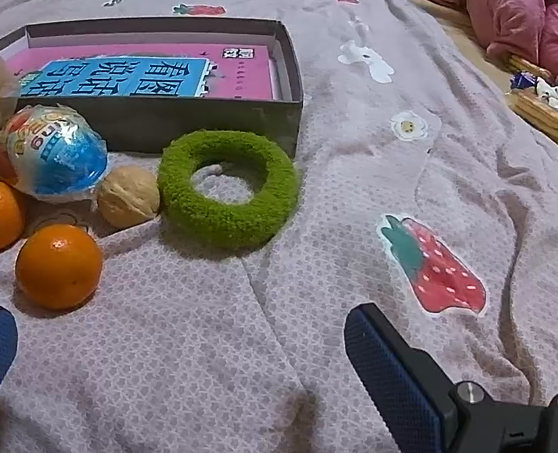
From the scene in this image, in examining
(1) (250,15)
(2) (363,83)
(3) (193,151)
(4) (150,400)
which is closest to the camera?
(4) (150,400)

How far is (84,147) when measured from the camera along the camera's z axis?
0.584 feet

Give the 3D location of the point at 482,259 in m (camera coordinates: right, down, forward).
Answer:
(0.122, 0.021, 0.217)

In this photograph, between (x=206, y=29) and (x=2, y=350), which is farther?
(x=206, y=29)

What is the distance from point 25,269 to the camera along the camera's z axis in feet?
0.461

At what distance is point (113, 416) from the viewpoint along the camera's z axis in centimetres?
12.2

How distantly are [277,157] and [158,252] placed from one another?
7.9cm

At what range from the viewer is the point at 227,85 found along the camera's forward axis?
313 millimetres

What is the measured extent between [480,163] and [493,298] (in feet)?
0.397

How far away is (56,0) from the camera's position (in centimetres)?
51.0

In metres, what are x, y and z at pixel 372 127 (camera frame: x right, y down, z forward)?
(0.075, -0.075, 0.305)

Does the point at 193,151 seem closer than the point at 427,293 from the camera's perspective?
No

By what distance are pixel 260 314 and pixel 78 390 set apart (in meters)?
0.078

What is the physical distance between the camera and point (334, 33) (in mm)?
482

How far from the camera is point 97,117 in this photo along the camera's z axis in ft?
0.724

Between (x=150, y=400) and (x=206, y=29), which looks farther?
(x=206, y=29)

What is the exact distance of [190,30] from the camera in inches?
15.49

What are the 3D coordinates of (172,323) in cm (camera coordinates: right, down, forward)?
(-4.2, 4.0, 15.6)

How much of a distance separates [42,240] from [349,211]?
5.91 inches

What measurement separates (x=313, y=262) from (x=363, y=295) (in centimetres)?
2.8

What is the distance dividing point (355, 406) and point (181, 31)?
1.307ft

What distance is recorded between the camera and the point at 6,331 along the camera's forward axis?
92 millimetres

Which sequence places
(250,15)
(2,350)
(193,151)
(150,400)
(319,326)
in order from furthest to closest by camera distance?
(250,15) > (193,151) > (319,326) > (150,400) > (2,350)
